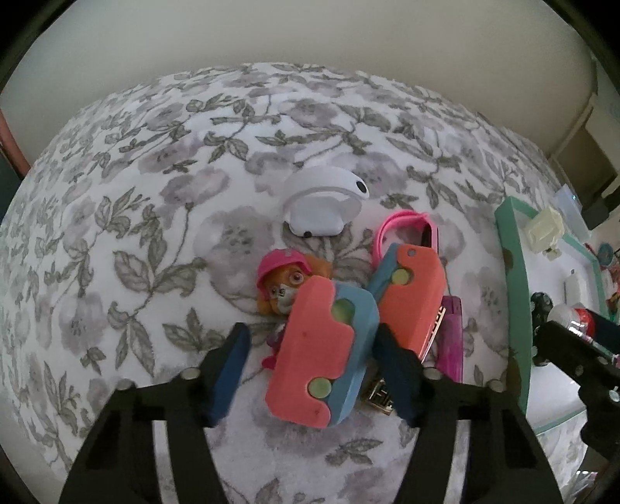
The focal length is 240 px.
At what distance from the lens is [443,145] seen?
237 mm

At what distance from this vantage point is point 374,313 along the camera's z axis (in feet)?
0.355

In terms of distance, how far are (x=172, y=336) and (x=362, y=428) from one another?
0.141 meters

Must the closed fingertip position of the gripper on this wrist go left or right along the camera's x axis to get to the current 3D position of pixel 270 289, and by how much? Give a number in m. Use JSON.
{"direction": "left", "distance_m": 0.022}

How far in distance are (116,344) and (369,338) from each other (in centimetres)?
18.1

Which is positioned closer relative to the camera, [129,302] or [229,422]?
[229,422]

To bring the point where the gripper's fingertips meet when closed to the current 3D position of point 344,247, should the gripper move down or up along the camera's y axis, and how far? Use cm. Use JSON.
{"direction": "up", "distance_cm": 4.9}

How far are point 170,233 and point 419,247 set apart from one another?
186mm

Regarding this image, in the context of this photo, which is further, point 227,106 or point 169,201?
point 227,106

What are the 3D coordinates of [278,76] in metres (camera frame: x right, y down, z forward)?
(-0.050, -0.305, 0.290)

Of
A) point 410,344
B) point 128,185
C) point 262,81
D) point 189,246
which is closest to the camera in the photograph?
point 410,344

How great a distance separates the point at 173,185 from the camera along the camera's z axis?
0.628 feet

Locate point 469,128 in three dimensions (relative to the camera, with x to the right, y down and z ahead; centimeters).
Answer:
(26.3, -22.5, 27.4)

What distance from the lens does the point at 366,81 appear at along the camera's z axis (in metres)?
0.298

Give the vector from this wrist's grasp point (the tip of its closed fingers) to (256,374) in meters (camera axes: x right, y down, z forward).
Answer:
(-0.033, 0.033, 0.006)

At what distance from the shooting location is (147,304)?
14.8cm

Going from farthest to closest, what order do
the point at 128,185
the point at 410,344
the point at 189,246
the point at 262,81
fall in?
the point at 262,81 → the point at 128,185 → the point at 189,246 → the point at 410,344

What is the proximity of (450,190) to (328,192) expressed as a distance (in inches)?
5.74

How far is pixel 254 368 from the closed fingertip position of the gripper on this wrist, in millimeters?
45

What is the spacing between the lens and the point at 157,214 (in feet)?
0.585

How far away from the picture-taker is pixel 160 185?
0.192 metres

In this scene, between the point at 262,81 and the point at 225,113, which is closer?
the point at 225,113

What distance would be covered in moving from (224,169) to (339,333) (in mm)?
180

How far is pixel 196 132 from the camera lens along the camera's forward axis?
0.737 feet

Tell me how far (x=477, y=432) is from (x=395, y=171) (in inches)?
8.66

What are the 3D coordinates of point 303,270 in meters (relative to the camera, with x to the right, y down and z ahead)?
(-0.003, 0.002, 0.133)

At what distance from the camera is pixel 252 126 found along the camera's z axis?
0.748 feet
